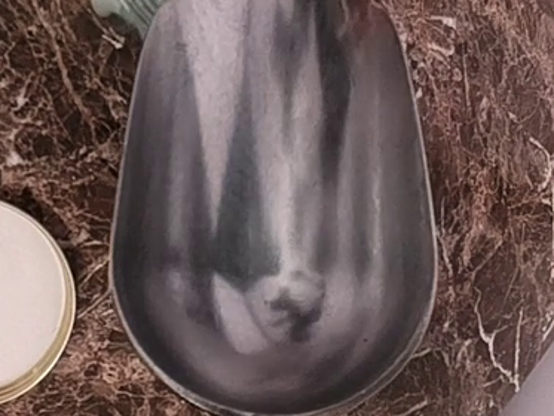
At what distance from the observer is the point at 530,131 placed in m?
0.34

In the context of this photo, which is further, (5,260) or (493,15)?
(493,15)

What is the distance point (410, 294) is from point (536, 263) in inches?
14.35

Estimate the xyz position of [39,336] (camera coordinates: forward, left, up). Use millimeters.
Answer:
(180, 93, -50)

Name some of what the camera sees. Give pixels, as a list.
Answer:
- empty metal scoop [274, 184]

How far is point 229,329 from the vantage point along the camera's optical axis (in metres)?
0.09

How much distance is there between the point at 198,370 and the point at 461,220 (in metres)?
0.27

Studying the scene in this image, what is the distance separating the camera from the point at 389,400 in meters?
0.33

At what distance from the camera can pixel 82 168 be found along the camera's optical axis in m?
0.18

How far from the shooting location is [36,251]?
0.564 feet

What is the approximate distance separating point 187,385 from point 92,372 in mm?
138

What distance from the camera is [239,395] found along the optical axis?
0.278 ft

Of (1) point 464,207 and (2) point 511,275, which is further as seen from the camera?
(2) point 511,275

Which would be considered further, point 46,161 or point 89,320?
point 89,320

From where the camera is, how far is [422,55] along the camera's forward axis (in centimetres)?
25.8

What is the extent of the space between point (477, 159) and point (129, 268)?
0.27m

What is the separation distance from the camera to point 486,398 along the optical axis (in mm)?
419

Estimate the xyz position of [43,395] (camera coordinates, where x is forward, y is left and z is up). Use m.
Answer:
(0.190, 0.098, -0.080)
